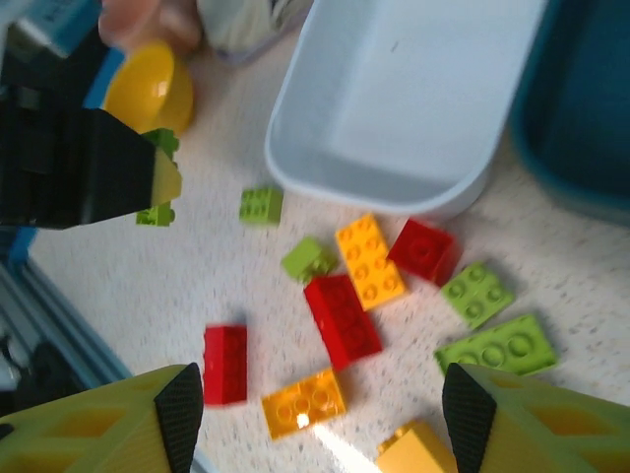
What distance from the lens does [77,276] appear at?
0.479 m

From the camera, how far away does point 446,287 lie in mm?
245

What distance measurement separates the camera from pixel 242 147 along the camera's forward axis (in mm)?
392

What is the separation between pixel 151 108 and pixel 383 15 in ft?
0.914

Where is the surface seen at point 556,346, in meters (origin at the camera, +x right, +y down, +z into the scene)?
(0.142, 0.063, 0.226)

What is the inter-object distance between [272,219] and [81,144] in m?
0.167

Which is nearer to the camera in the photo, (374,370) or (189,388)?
(189,388)

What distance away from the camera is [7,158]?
0.158 meters

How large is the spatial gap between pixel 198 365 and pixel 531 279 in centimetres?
28.1

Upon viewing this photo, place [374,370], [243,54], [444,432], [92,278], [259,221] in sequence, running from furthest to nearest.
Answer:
[92,278], [243,54], [259,221], [374,370], [444,432]

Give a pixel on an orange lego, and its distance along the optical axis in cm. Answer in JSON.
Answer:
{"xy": [303, 400], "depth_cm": 27.2}

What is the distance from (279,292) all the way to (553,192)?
8.41 inches

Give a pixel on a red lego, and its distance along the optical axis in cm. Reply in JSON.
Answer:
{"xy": [342, 319], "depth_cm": 26.6}

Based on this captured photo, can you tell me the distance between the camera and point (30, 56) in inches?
7.72

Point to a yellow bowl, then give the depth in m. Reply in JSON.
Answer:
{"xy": [149, 89], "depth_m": 0.443}

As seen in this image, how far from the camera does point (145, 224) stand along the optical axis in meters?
0.244

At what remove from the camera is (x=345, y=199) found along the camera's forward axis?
0.795ft

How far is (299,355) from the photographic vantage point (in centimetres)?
30.5

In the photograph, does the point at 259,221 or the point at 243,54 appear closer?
the point at 259,221

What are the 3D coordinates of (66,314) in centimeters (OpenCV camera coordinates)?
(-30.9, 9.2, 47.1)
